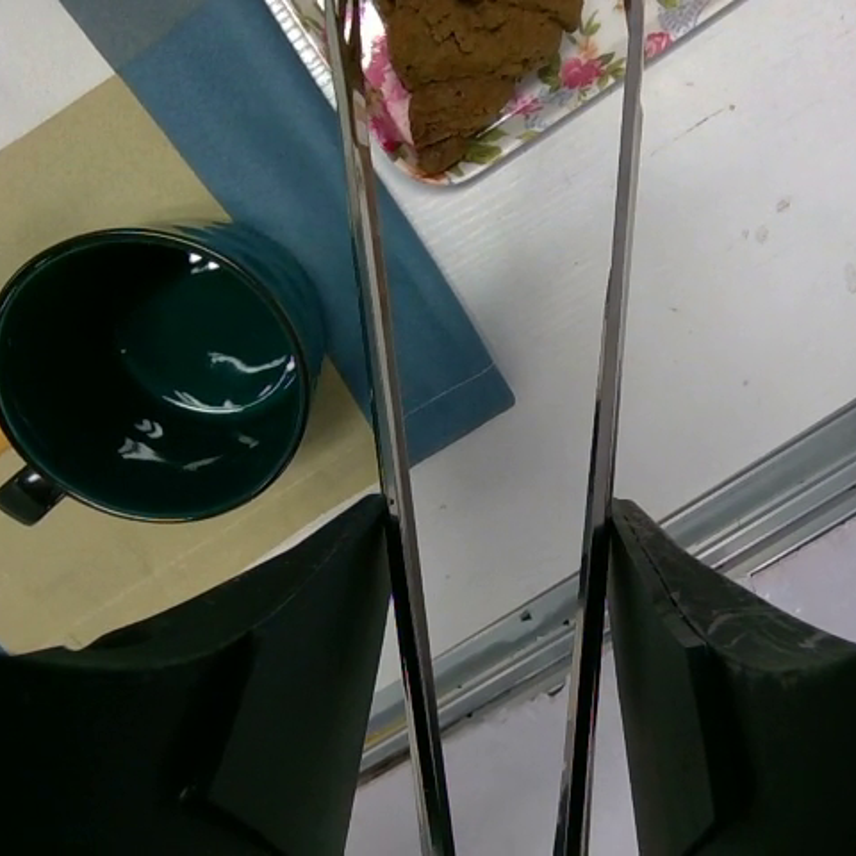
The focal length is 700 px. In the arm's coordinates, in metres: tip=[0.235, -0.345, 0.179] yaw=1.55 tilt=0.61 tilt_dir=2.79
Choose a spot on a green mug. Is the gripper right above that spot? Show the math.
Green mug: at (154, 355)
Spot straight below the gripper: (430, 361)
Offset right in the picture ≈ -0.108 m
Offset up in the picture ≈ 0.008 m
Picture right, in the arm's axes = (cos(yaw), sin(yaw)) = (cos(1.55), sin(1.55)) = (0.021, 1.000)
Picture up, in the arm's axes = (-sin(yaw), cos(yaw)) = (-1.000, 0.021)
Move = offset right × picture right + offset up × picture up = -0.108 × (0.021, 1.000) + 0.008 × (-1.000, 0.021) = (-0.010, -0.108) m
Goal = tip + move = (0.235, -0.345) + (-0.010, -0.108) = (0.225, -0.453) m
Distance to move = √((-0.010)² + (-0.108)²) = 0.108 m
Lined up (within 0.02 m)? 0.108 ≥ 0.02, so no
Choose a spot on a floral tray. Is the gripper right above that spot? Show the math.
Floral tray: at (594, 52)
Spot straight below the gripper: (430, 361)
Offset right in the picture ≈ 0.068 m
Offset up in the picture ≈ 0.120 m
Picture right, in the arm's axes = (cos(yaw), sin(yaw)) = (cos(1.55), sin(1.55)) = (0.021, 1.000)
Picture up, in the arm's axes = (-sin(yaw), cos(yaw)) = (-1.000, 0.021)
Move = offset right × picture right + offset up × picture up = 0.068 × (0.021, 1.000) + 0.120 × (-1.000, 0.021) = (-0.119, 0.071) m
Goal = tip + move = (0.235, -0.345) + (-0.119, 0.071) = (0.116, -0.274) m
Distance to move = √((-0.119)² + 0.071²) = 0.139 m
Lined up (within 0.02 m)? 0.139 ≥ 0.02, so no
